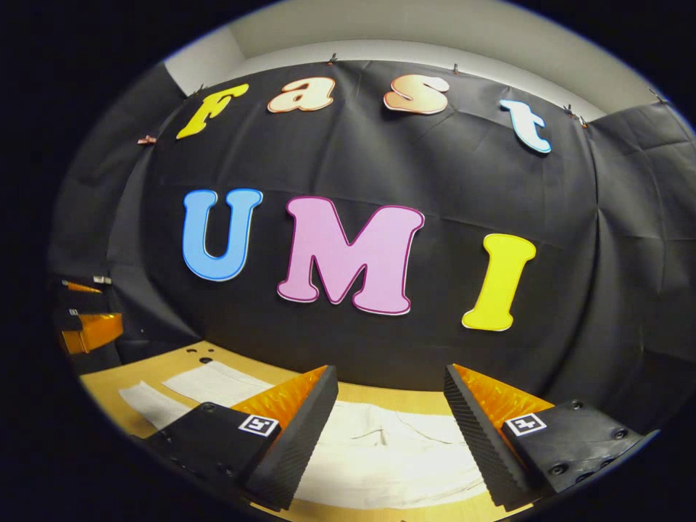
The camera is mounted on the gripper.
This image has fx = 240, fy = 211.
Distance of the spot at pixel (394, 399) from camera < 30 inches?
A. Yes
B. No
A
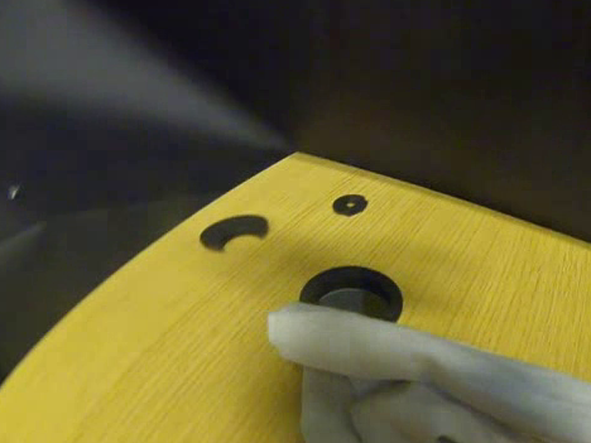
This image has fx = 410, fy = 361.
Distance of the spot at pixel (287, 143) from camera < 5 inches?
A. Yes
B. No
B
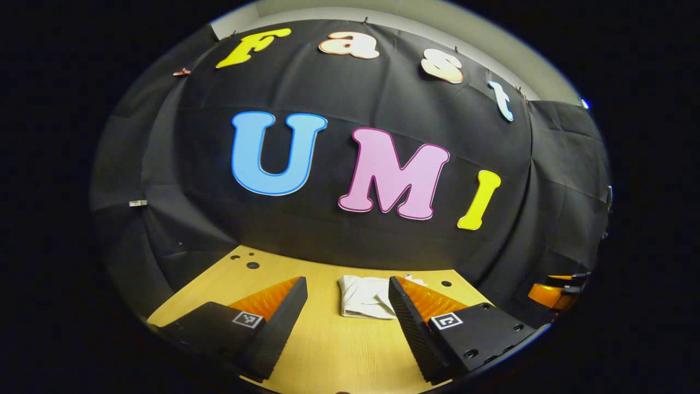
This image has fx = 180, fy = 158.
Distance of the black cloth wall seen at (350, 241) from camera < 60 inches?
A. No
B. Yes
B
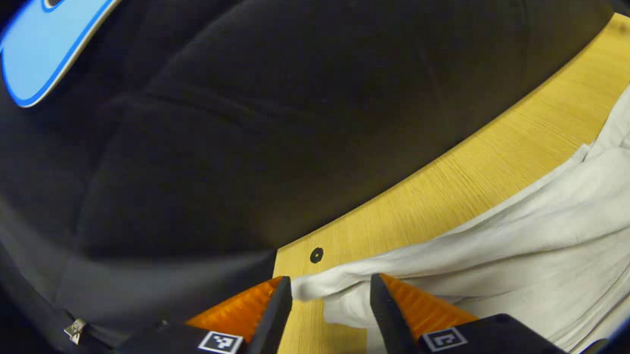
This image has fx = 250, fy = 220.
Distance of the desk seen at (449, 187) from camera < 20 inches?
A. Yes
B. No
A
